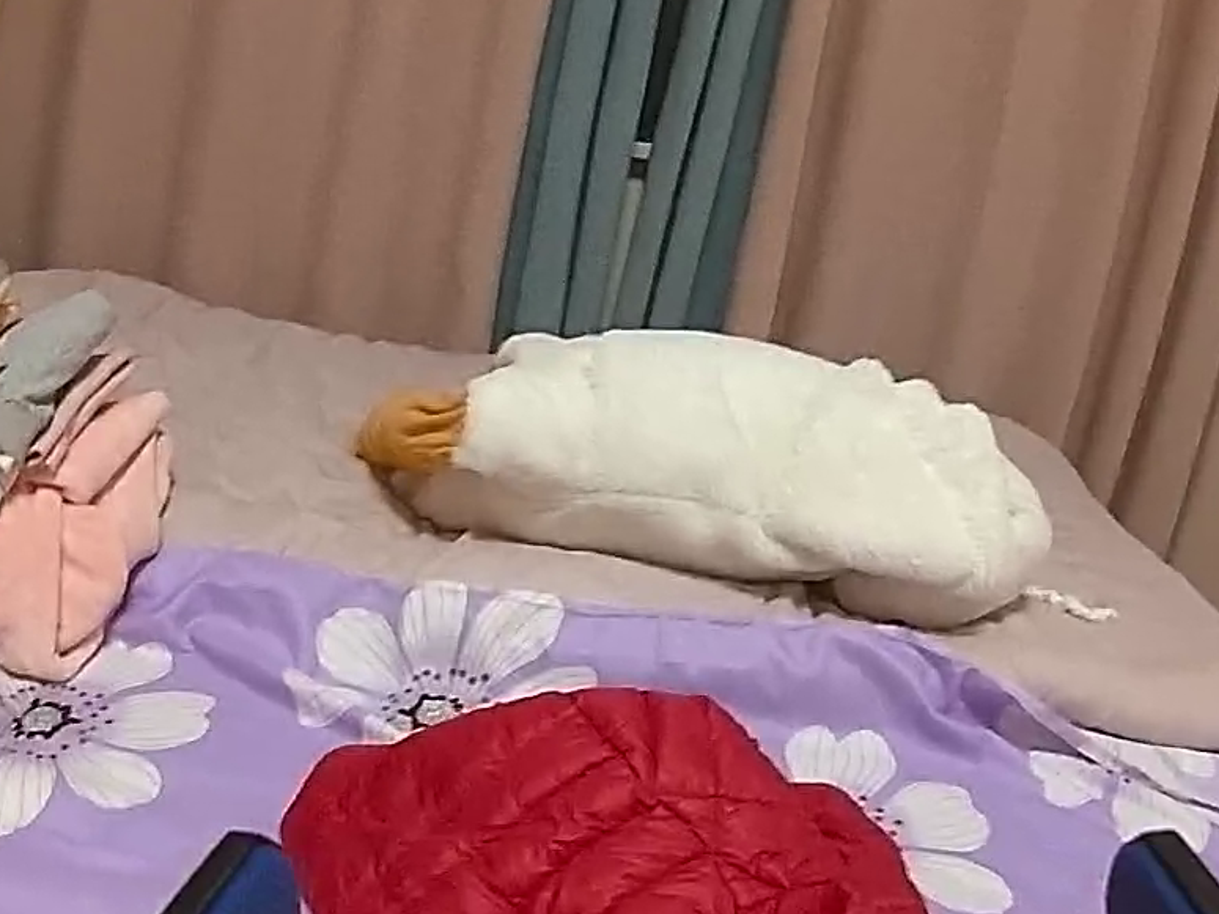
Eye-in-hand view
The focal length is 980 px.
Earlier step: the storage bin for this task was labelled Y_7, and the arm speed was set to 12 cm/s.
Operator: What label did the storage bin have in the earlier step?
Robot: Y_7
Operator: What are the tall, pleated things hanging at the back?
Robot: They are curtains.
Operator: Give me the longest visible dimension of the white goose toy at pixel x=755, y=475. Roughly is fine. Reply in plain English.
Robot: Physically, the white goose toy at pixel x=755, y=475 is about 58 cm in length.
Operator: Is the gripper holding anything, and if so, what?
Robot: Nothing, its jaws look open
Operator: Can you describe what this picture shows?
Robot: A bed with a purple floral cover, a red quilted item, a white plush toy and some pink and grey soft things, in front of closed pinkish-brown and blue-grey curtains.
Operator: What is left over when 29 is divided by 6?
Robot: 5
